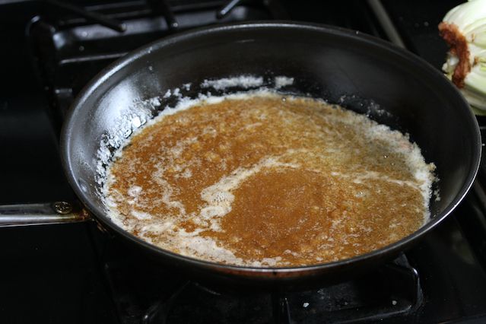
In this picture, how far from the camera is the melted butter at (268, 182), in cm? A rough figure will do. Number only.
68
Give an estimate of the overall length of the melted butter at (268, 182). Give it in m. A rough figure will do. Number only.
0.21
